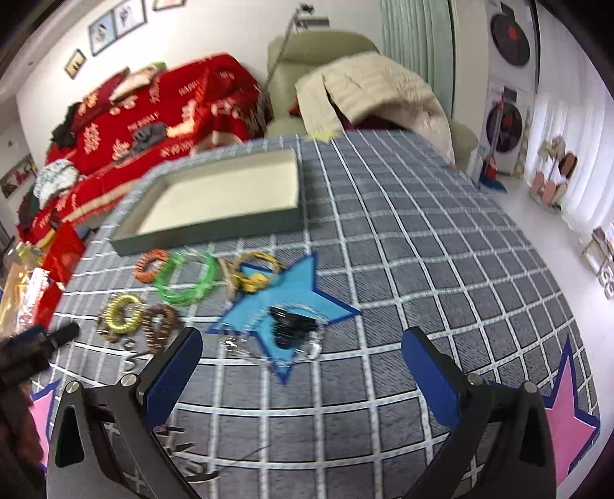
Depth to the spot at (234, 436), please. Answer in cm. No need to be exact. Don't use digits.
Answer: Thirteen centimetres.
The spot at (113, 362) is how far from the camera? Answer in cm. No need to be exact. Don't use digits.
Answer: Seventeen centimetres.
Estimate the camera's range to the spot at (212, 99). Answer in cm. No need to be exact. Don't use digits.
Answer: Ninety-nine centimetres.
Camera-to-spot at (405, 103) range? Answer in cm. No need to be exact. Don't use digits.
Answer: Sixty-two centimetres.
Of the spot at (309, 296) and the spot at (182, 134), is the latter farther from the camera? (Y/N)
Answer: Y.
